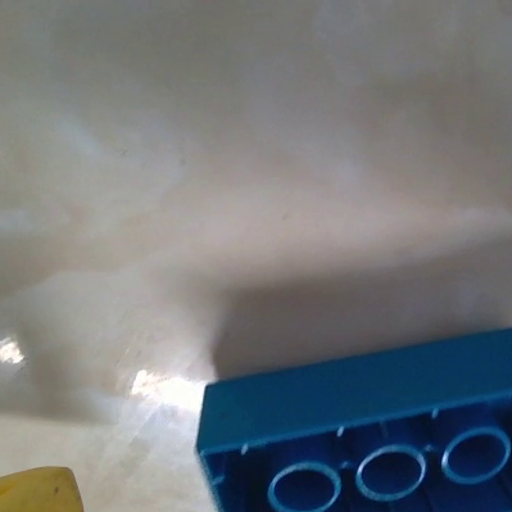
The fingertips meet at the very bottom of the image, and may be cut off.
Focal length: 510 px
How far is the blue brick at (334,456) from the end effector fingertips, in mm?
9 mm
